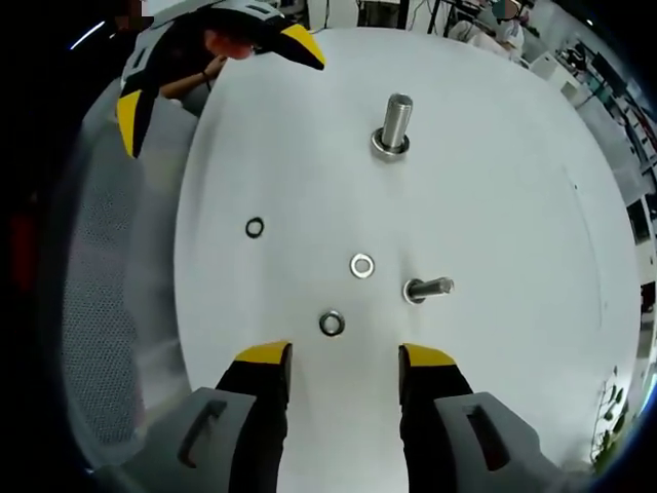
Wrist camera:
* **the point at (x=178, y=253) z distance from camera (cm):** 17.8
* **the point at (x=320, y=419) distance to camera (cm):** 13.7
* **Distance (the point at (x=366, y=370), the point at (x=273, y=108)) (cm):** 29.3
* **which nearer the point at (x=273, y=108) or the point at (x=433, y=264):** point at (x=433, y=264)
